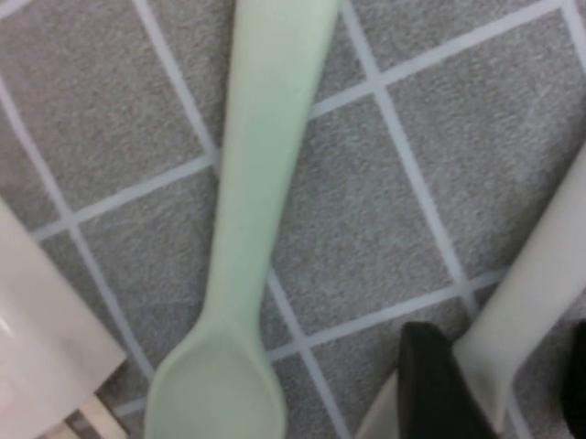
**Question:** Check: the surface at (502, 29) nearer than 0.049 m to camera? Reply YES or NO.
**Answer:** NO

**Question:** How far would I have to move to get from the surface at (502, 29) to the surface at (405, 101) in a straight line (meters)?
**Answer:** 0.024

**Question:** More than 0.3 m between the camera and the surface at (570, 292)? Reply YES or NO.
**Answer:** NO

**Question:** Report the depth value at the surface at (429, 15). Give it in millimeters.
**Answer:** 116

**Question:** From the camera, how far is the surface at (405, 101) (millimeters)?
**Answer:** 121

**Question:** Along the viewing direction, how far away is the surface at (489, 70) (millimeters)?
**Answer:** 116

